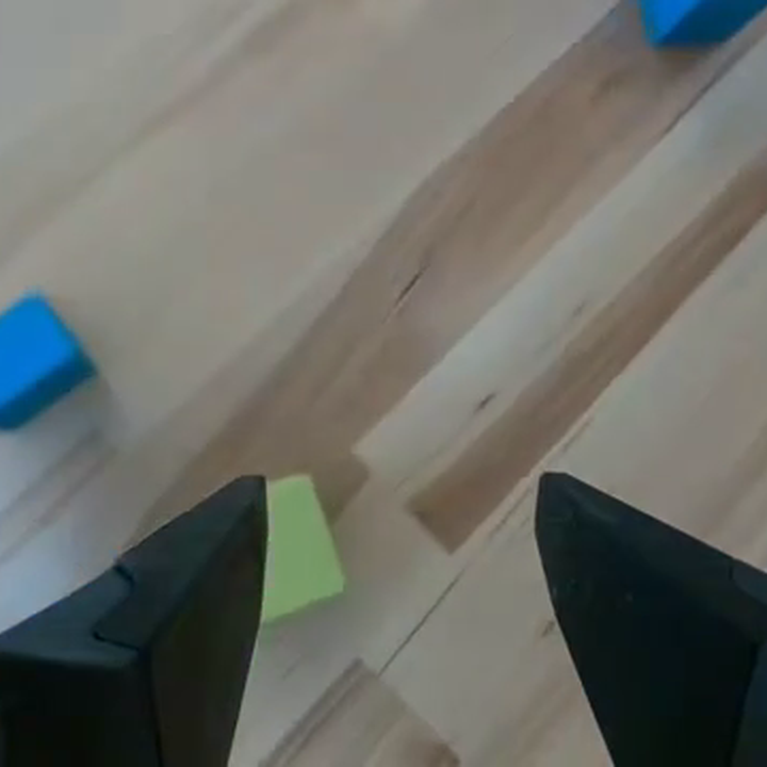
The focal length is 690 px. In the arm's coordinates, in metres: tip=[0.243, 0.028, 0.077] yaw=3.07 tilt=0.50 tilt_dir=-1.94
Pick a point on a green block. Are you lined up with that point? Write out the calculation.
Green block: pixel (297, 552)
Going straight down, the gripper lands at: (332, 495)
Error right in the image ≈ -0.011 m
Error up in the image ≈ -0.014 m
Image right, in the arm's axes = (cos(yaw), sin(yaw)) = (cos(3.07), sin(3.07)) = (-0.997, 0.072)
Image up, in the arm's axes = (-sin(yaw), cos(yaw)) = (-0.072, -0.997)
Move = error right × image right + error up × image up = -0.011 × (-0.997, 0.072) + (-0.014) × (-0.072, -0.997) = (0.012, 0.013) m
Target = tip + move = (0.243, 0.028) + (0.012, 0.013) = (0.255, 0.041) m
Length of the move = √(0.012² + 0.013²) = 0.018 m
Lined up (within 0.02 m)? 0.018 < 0.02, so yes
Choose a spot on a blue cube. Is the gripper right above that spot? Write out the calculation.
Blue cube: pixel (20, 361)
Going straight down, the gripper lands at: (332, 495)
Error right in the image ≈ -0.082 m
Error up in the image ≈ 0.035 m
Image right, in the arm's axes = (cos(yaw), sin(yaw)) = (cos(3.07), sin(3.07)) = (-0.997, 0.072)
Image up, in the arm's axes = (-sin(yaw), cos(yaw)) = (-0.072, -0.997)
Move = error right × image right + error up × image up = -0.082 × (-0.997, 0.072) + 0.035 × (-0.072, -0.997) = (0.079, -0.041) m
Target = tip + move = (0.243, 0.028) + (0.079, -0.041) = (0.322, -0.013) m
Length of the move = √(0.079² + (-0.041)²) = 0.089 m
Lined up (within 0.02 m)? 0.089 ≥ 0.02, so no
